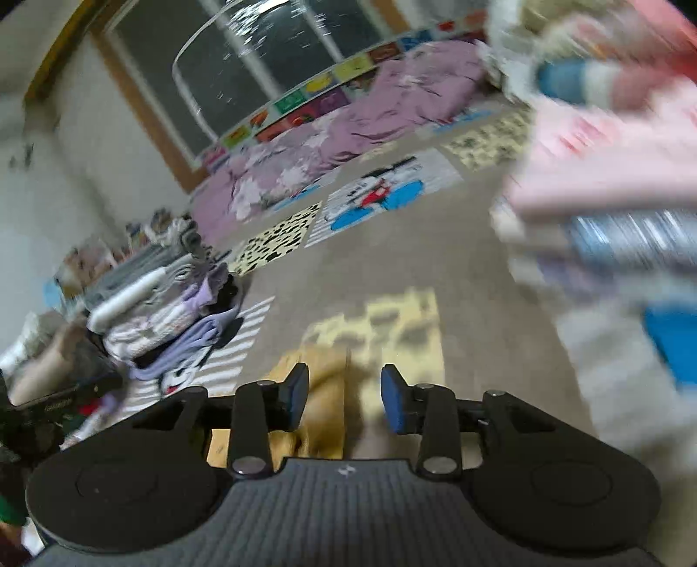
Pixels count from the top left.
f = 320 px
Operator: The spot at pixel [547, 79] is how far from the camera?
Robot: 47.8 cm.
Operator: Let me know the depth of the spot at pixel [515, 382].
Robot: 16.6 cm.
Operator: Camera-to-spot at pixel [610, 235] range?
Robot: 12.4 cm.
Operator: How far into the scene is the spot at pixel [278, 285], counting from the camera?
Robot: 48.1 cm.
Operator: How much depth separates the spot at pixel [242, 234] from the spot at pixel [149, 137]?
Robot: 42.9 cm.
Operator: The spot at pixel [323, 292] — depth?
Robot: 38.4 cm.
